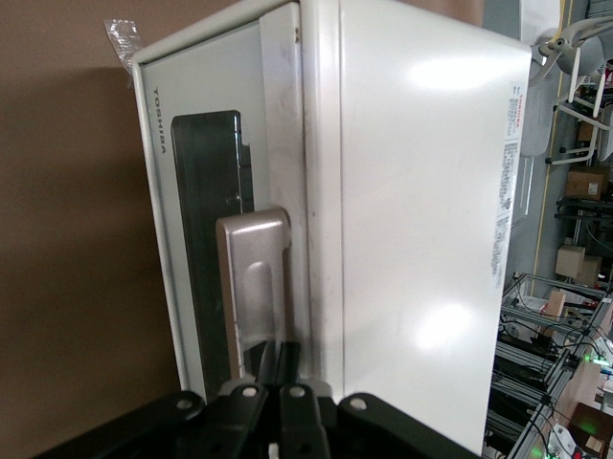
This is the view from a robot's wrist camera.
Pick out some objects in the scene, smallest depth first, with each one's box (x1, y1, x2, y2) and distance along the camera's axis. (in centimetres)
white Toshiba microwave: [133, 0, 531, 453]; 15.1 cm
clear plastic bag: [103, 19, 143, 75]; 26.5 cm

